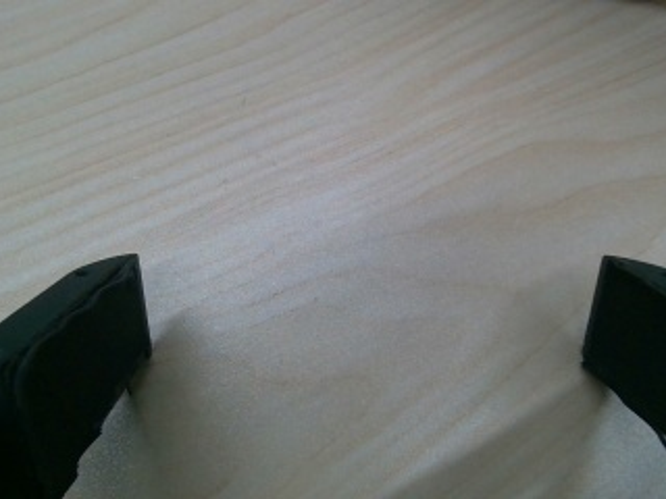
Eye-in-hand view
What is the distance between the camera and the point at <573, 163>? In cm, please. 12.1 cm
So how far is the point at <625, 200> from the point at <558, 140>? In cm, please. 2.3 cm
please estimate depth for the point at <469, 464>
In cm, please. 8.9 cm
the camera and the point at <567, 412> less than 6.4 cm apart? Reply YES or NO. NO
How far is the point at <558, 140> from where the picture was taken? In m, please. 0.124 m
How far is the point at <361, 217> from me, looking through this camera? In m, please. 0.113 m
